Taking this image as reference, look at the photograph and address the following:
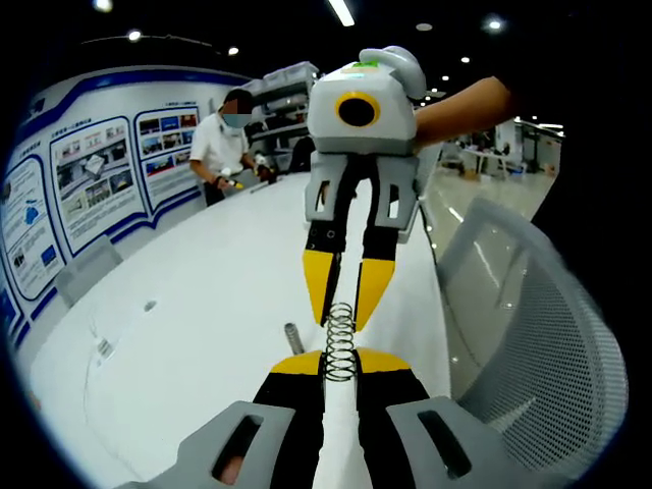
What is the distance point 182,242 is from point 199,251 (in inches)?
7.23

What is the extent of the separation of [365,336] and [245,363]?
172 millimetres

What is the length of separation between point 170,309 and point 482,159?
578.0 centimetres

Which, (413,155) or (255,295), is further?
(255,295)

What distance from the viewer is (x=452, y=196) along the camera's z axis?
3017 mm

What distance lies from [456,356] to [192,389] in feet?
1.215

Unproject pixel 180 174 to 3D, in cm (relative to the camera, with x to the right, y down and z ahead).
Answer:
(-170.8, -84.9, 188.8)

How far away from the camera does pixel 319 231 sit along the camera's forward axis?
0.470 ft

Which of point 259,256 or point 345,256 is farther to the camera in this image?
point 259,256

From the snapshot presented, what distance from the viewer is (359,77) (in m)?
0.097

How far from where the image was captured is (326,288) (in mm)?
134

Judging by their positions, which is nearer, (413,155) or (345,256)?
(413,155)

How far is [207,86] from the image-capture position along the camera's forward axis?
72.59 inches

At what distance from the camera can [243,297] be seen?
0.379 m

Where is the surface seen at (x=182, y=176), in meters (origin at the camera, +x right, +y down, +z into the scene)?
(-1.698, -0.833, 1.922)

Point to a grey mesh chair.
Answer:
(529,336)

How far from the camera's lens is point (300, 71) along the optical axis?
5.659 feet

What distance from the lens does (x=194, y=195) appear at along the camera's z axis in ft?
6.957

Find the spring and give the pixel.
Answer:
(339, 336)
